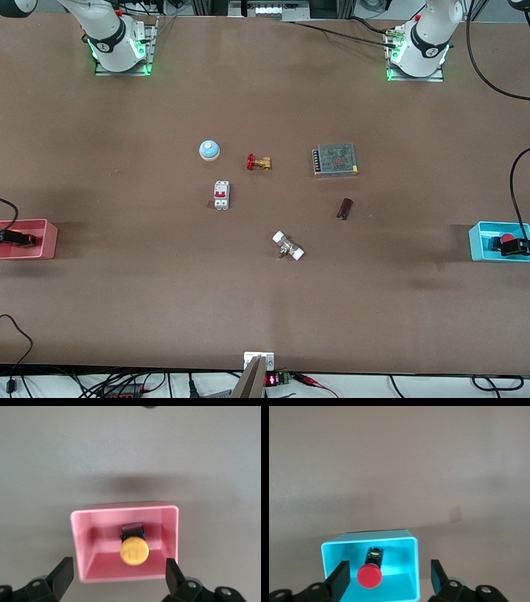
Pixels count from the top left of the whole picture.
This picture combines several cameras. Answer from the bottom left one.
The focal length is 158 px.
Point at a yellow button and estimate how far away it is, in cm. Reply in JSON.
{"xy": [134, 549], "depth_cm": 21.6}
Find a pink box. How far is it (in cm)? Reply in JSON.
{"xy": [79, 528], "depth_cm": 22.7}
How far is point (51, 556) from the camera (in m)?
0.297
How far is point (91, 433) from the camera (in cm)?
25.5
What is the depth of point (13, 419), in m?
0.246
